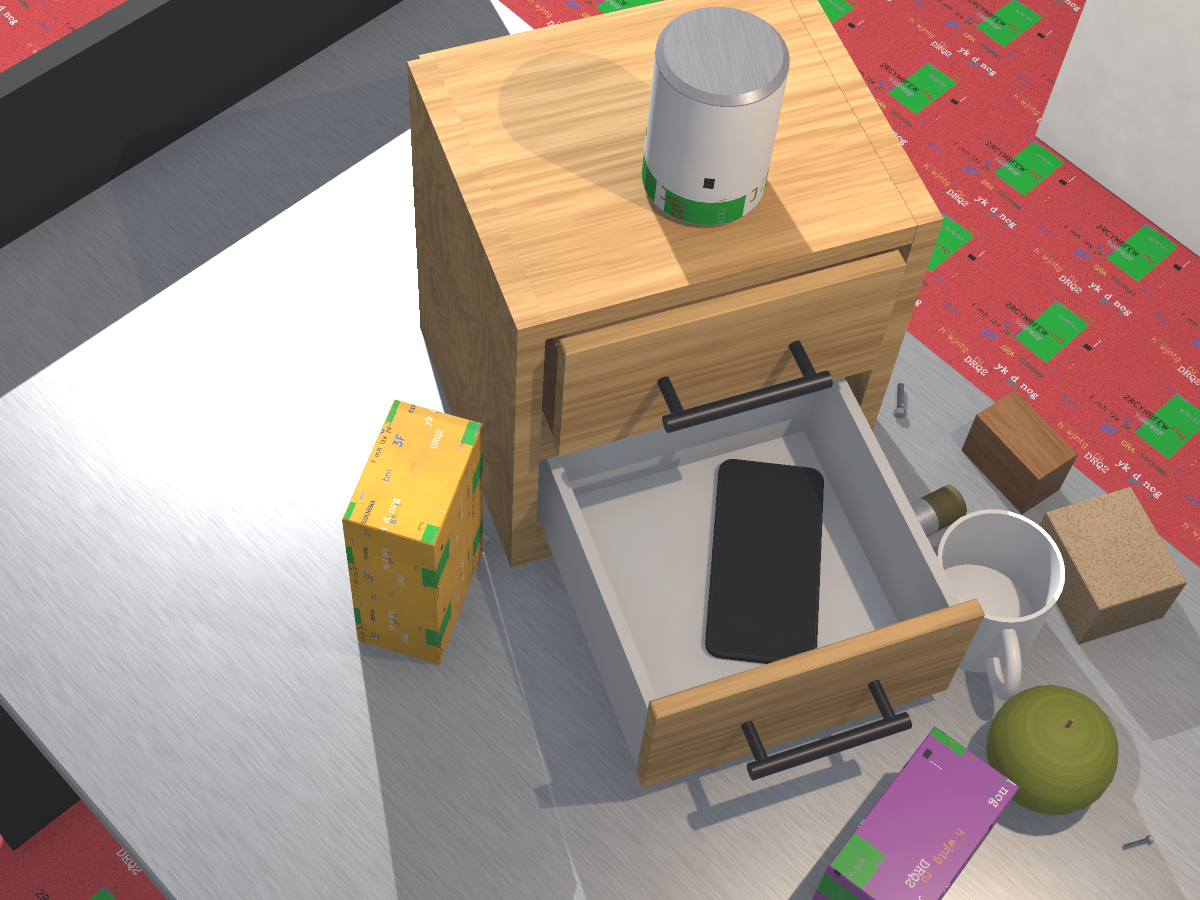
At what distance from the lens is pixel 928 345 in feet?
8.25

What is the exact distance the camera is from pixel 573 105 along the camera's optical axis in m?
1.12

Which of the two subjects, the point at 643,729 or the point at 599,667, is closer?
the point at 643,729

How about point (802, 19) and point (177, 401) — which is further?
point (177, 401)

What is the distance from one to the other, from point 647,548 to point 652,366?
8.11 inches

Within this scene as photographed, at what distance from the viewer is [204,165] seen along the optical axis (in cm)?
144.3

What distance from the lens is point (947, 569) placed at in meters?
1.28

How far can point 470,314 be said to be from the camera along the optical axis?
3.796 ft

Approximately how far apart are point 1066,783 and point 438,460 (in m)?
0.44

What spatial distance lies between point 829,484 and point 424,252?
0.33 m

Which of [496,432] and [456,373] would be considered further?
[456,373]

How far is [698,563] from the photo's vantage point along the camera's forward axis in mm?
1256

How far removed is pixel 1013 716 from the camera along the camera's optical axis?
1.16 m

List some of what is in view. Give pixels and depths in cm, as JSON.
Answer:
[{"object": "mug", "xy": [1003, 587], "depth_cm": 127.7}, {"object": "block", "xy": [1018, 452], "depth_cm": 128.4}]

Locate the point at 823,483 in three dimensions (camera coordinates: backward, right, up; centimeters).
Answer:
(-128.7, 15.7, -2.4)

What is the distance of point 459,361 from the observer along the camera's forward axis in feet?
4.08

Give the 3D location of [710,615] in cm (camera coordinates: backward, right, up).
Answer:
(-122.6, 7.4, -11.1)

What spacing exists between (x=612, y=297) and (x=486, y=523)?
0.953 ft
